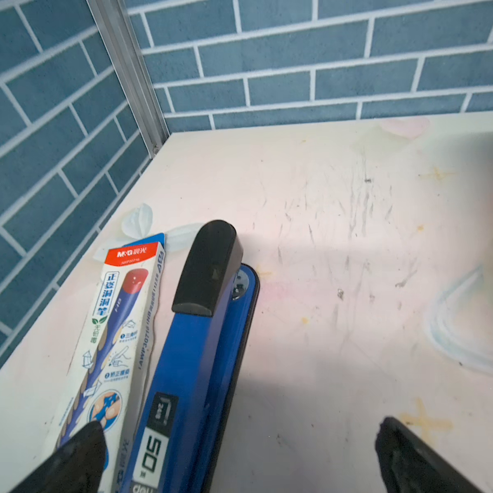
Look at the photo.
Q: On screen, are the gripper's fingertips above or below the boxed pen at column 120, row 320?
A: below
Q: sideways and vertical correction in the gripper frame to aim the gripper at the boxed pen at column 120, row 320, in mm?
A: left 90; down 41
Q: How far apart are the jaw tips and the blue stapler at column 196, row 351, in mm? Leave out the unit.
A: 65
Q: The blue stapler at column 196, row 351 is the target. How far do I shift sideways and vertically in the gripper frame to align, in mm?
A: left 23; down 20
